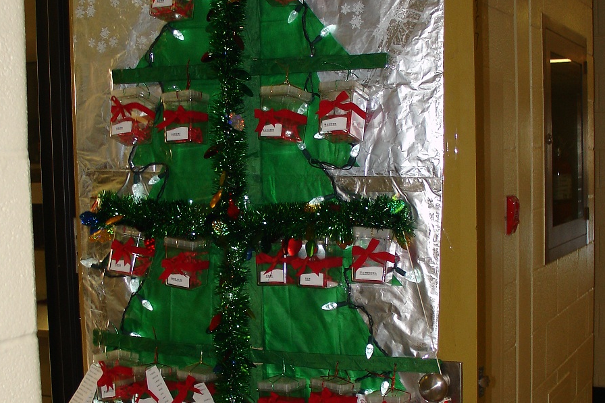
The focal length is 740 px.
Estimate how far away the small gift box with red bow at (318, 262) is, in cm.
167.5
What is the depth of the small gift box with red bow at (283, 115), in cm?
167.8
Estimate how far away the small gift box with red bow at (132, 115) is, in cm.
182.8
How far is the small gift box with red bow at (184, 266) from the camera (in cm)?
178.0
